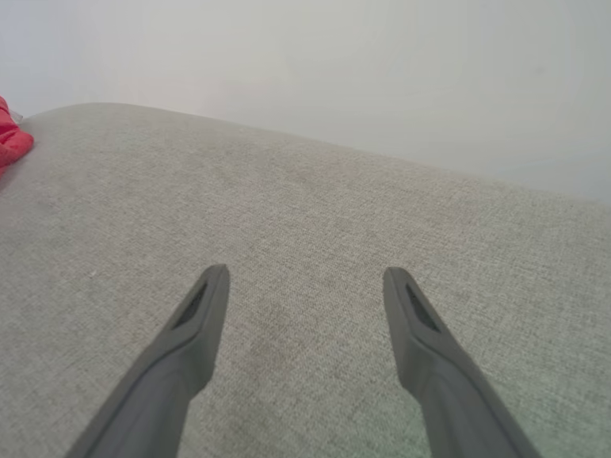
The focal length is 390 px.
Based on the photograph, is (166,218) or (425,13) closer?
(166,218)

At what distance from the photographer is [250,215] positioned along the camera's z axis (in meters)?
0.237

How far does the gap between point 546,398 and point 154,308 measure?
0.526 ft

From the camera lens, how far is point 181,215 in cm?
24.2

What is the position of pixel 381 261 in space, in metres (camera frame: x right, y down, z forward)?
(0.038, 0.016, 0.197)

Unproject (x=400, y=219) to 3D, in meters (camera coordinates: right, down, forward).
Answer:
(0.054, -0.006, 0.225)

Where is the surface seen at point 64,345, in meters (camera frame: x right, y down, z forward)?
(-0.105, 0.051, 0.171)

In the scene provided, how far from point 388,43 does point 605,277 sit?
0.337 m

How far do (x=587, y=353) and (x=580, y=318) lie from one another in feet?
0.058

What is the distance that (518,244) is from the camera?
0.660 feet

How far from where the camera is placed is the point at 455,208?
0.756 ft

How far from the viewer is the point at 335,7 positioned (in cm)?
43.5

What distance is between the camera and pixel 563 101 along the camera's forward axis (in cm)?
35.9

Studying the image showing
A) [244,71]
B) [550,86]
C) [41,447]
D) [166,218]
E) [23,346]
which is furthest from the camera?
[244,71]

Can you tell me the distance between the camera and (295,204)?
0.801 feet

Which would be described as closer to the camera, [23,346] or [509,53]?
[23,346]

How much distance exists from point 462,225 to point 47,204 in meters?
0.275

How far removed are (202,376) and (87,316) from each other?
123mm

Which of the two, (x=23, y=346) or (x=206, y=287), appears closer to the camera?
(x=206, y=287)

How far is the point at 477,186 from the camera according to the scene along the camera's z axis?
0.813 ft

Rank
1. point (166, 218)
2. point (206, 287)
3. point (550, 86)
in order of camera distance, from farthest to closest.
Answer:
point (550, 86) → point (166, 218) → point (206, 287)

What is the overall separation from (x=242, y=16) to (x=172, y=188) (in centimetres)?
35.3

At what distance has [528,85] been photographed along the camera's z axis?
369 mm
